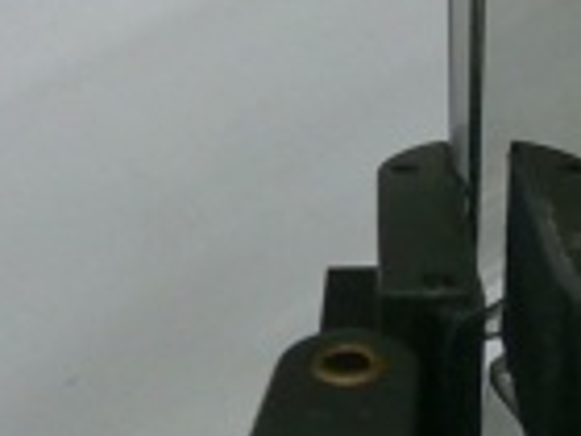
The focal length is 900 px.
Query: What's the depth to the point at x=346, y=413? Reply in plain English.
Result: The camera is separated from the point at x=346, y=413 by 6.4 centimetres.
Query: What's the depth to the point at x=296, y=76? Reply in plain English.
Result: The camera is separated from the point at x=296, y=76 by 21.5 centimetres.
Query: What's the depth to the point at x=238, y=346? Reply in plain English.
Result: The camera is separated from the point at x=238, y=346 by 17.9 centimetres.
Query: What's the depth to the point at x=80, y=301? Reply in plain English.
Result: The camera is separated from the point at x=80, y=301 by 18.8 centimetres.
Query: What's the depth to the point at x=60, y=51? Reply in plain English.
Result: The camera is separated from the point at x=60, y=51 by 22.6 centimetres.
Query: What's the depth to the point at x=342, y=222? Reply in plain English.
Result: The camera is separated from the point at x=342, y=222 by 19.2 centimetres.
